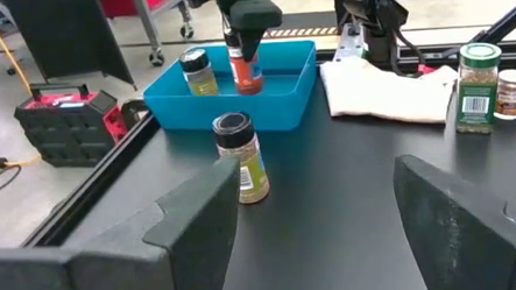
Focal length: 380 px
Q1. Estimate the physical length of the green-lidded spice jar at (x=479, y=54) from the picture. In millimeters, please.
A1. It measures roughly 112 millimeters.

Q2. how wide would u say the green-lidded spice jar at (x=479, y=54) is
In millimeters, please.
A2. Looks like 43 millimeters.

